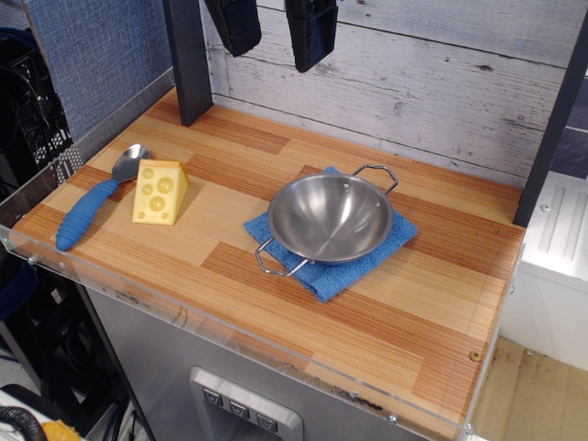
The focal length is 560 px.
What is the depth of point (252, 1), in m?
0.345
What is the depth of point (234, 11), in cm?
33.7
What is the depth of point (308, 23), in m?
0.292
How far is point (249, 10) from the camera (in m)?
0.346
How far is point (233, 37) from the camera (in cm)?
34.3
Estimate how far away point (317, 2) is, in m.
0.290
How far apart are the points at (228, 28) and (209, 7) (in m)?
0.016
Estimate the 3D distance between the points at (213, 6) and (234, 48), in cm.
2.8
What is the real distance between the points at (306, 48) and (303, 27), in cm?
1.3
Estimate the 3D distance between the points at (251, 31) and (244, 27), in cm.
0.7
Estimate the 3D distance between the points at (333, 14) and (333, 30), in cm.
1.0
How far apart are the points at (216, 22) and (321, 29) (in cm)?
6.7
